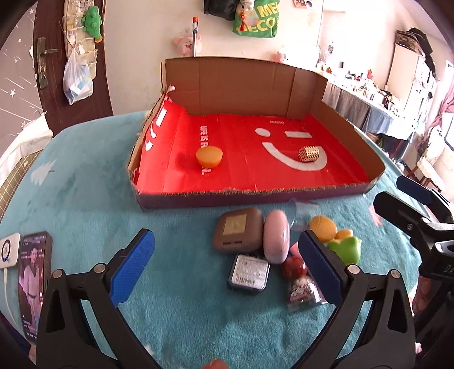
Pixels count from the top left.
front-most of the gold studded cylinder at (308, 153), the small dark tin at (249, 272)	the small dark tin
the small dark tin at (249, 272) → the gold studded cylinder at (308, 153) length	217 mm
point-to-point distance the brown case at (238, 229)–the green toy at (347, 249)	122 mm
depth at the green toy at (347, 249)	144 mm
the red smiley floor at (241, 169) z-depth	253 mm
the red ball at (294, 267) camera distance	140 mm
